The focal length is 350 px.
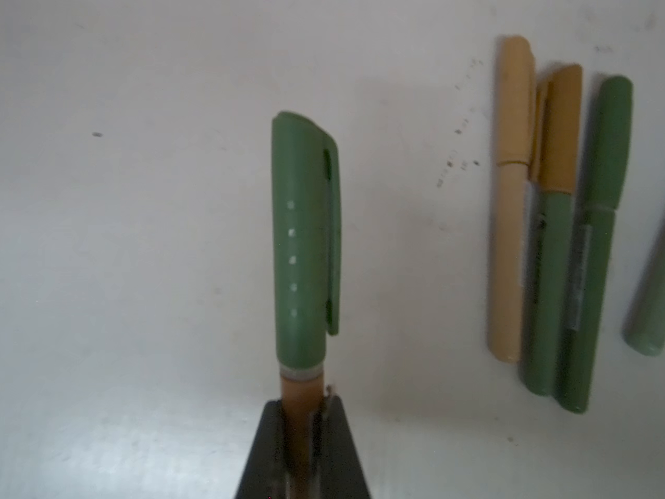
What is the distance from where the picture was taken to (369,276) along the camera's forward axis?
0.537ft

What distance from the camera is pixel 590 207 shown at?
0.162 meters

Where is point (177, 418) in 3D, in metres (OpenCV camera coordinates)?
(-0.069, 0.069, 0.154)

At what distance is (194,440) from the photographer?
0.503ft

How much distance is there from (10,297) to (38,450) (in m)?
0.065

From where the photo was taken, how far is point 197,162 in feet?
0.533

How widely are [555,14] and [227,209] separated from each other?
188mm

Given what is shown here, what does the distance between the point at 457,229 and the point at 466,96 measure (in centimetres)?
6.2

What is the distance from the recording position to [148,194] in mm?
160

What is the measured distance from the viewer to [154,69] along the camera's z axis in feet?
0.541

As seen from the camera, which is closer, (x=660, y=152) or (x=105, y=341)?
(x=105, y=341)

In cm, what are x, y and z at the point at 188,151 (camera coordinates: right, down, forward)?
(-7.1, -4.5, 16.3)

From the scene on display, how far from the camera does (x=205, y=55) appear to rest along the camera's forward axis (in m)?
0.167

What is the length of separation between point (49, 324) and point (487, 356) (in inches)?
7.79

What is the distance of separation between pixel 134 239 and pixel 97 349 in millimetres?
49

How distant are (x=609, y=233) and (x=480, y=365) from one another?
0.249 ft

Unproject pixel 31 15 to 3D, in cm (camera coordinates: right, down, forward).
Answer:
(-16.1, -11.7, 16.3)

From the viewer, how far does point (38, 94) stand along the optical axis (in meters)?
0.160

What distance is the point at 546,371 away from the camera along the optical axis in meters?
0.157

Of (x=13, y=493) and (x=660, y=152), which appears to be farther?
(x=660, y=152)
